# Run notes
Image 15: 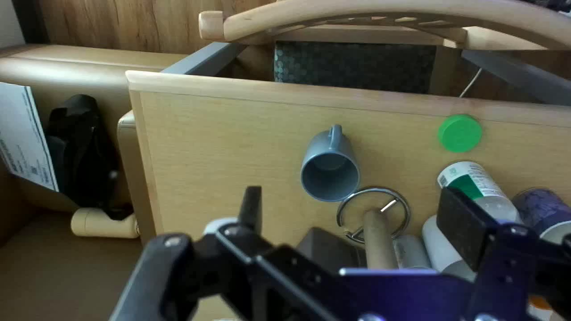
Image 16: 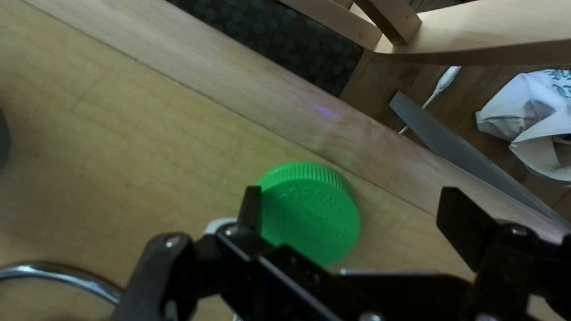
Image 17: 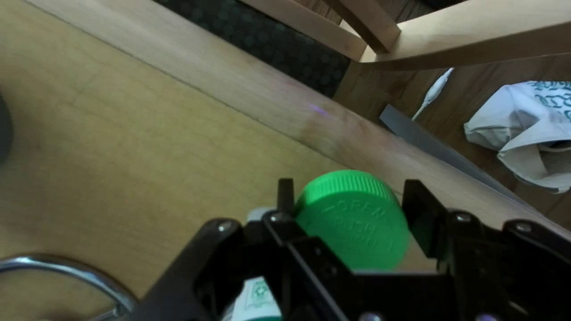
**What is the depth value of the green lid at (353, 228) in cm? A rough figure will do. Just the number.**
16

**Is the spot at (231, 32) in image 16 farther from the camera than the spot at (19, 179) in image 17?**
Yes

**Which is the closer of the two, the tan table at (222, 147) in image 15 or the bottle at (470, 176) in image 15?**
bottle

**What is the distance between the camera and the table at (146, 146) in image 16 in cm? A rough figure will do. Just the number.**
17

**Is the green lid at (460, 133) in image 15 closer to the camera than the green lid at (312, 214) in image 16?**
No

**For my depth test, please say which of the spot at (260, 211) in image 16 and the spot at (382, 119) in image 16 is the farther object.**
spot at (382, 119) in image 16

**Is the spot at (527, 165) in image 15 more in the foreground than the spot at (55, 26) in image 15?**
Yes

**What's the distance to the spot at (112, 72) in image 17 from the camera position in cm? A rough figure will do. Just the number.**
17

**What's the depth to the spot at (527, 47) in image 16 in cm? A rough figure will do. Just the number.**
19

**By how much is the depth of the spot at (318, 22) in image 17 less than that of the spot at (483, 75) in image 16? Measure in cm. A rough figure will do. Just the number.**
47

